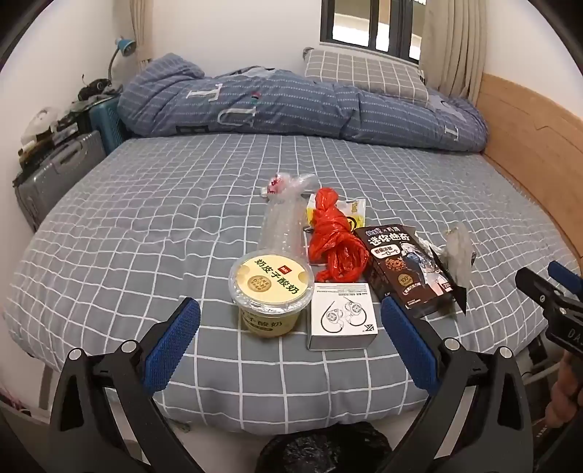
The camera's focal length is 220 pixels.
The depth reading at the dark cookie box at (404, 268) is 260 millimetres.
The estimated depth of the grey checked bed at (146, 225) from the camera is 369 millimetres.
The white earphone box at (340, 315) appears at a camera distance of 225 millimetres.
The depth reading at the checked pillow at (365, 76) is 803 millimetres.
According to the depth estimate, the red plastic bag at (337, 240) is 314 millimetres from the camera.
